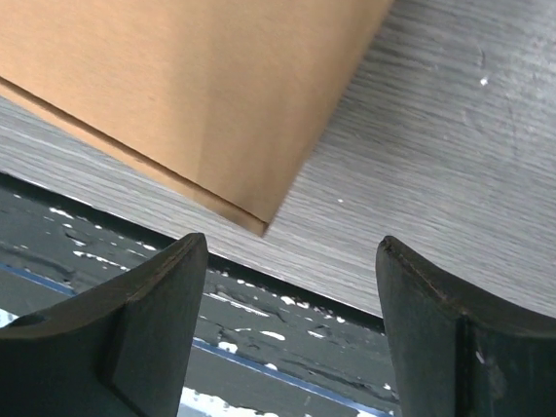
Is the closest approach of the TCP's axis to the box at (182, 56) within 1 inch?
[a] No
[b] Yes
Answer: [a] No
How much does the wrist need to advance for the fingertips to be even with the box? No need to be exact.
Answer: 1 inch
